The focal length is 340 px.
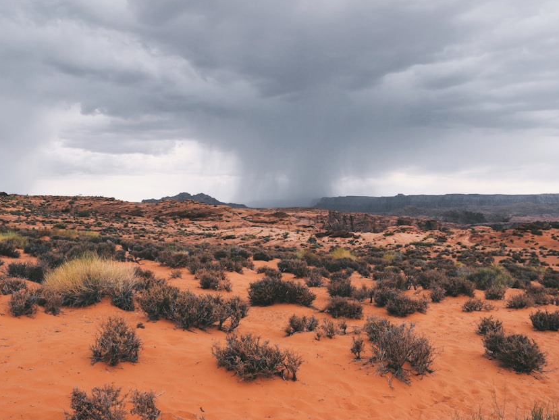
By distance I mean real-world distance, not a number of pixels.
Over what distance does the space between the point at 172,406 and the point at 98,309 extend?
471 centimetres

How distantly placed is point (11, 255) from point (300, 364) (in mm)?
12400

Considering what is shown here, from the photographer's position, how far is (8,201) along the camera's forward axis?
191ft

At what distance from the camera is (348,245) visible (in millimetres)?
35638

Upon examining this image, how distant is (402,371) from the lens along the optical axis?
5.59 metres

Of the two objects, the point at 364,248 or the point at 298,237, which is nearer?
the point at 364,248

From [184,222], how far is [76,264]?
53778mm

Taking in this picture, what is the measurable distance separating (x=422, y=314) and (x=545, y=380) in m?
4.33

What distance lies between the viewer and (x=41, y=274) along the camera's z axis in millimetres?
9378

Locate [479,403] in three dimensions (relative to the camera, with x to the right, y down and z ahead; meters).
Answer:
(2.87, 2.78, 4.96)

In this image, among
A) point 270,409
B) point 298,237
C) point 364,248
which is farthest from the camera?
point 298,237

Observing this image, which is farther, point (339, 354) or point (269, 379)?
point (339, 354)

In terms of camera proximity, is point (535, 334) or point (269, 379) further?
point (535, 334)

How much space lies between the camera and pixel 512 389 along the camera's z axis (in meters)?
5.49

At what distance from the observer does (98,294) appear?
802cm

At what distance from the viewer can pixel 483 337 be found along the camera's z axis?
8169 mm

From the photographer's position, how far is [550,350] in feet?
24.3

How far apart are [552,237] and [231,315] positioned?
164 ft

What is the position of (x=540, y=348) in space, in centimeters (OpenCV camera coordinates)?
(561, 299, 749)

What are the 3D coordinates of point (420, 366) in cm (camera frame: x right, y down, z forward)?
(235, 261, 572)

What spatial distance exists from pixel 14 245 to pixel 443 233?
170 feet

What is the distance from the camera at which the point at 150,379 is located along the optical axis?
470 centimetres

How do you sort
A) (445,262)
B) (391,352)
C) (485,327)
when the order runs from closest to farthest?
(391,352)
(485,327)
(445,262)
